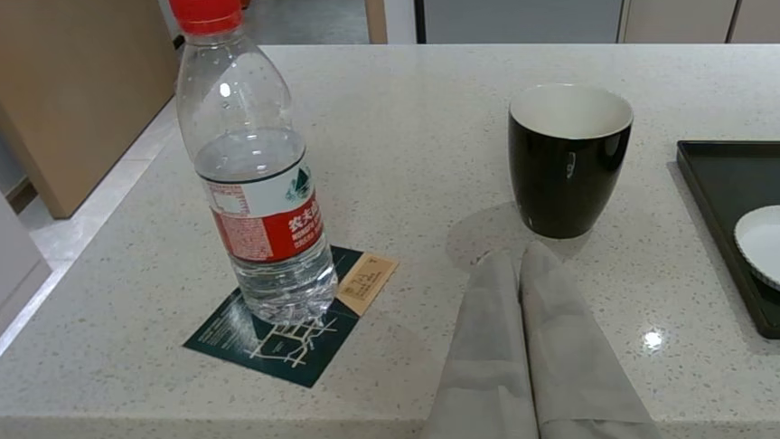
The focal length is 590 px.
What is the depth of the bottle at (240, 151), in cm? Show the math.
True span: about 5.9 cm
Endpoints: (194, 165), (299, 134)
Apparent span = sqrt((299 - 194)^2 + (165 - 134)^2) = 109 px
Distance from the camera = focal length * true span / apparent span = 590 * 5.9 / 109 = 31.9 cm
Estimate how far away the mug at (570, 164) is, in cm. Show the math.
True span: about 12.3 cm
Endpoints: (570, 84), (570, 237)
Apparent span = 237 - 84 = 153 px
Distance from the camera = focal length * true span / apparent span = 590 * 12.3 / 153 = 47.4 cm
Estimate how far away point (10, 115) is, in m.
1.78
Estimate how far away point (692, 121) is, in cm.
63.0
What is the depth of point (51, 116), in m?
1.96
